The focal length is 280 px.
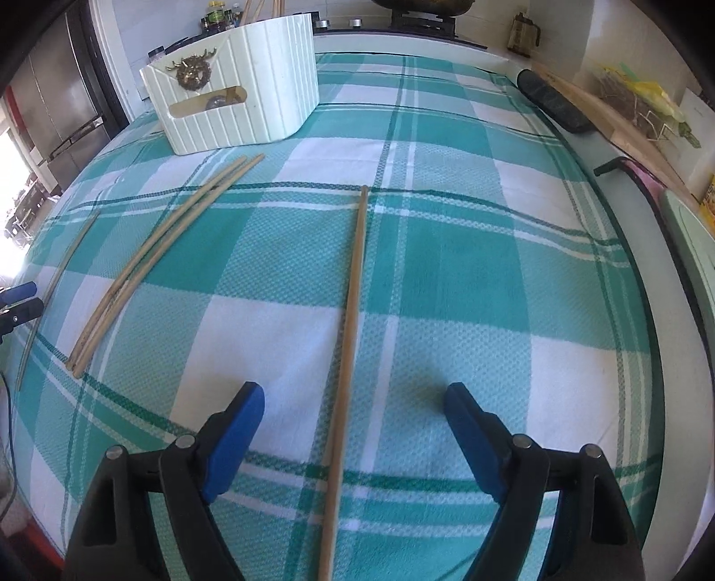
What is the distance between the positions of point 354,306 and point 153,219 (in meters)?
0.190

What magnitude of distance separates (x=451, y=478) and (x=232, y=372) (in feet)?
0.370

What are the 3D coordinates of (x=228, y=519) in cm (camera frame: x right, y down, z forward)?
(-5.7, 9.7, 8.9)

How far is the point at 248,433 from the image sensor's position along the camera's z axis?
0.092m

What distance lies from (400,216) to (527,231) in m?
0.091

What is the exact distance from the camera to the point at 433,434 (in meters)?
0.107

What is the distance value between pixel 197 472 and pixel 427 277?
134 mm

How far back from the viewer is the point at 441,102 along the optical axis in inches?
10.21

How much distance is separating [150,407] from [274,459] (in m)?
0.077

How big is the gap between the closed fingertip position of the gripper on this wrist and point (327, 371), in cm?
1.7

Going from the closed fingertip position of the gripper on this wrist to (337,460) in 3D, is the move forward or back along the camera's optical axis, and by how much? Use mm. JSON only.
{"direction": "back", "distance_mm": 26}

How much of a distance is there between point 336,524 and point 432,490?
0.143 feet

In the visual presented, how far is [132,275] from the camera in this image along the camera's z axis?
151 mm

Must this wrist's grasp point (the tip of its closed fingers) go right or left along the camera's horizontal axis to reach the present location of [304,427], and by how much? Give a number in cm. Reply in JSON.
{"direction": "left", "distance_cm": 2.2}

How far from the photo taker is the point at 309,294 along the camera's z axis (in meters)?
0.140

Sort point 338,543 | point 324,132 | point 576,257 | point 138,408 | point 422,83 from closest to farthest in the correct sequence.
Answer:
point 338,543
point 138,408
point 576,257
point 324,132
point 422,83

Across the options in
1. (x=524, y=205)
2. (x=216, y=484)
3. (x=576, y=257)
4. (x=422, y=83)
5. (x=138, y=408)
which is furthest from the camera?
(x=422, y=83)

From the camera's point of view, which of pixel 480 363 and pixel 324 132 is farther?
pixel 324 132

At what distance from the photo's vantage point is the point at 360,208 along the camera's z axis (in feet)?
0.544

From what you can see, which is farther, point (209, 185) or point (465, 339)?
point (209, 185)

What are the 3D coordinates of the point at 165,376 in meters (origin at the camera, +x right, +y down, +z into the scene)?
(-0.102, 0.036, 0.121)

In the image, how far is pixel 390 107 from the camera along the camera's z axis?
0.810 feet

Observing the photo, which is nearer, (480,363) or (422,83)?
(480,363)

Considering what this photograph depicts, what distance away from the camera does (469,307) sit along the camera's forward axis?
133mm

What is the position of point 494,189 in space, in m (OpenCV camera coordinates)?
(0.108, -0.092, 0.176)

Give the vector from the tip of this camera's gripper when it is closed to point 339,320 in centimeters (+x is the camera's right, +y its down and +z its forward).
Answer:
(-0.8, -3.1, 0.4)

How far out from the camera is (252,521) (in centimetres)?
8.9
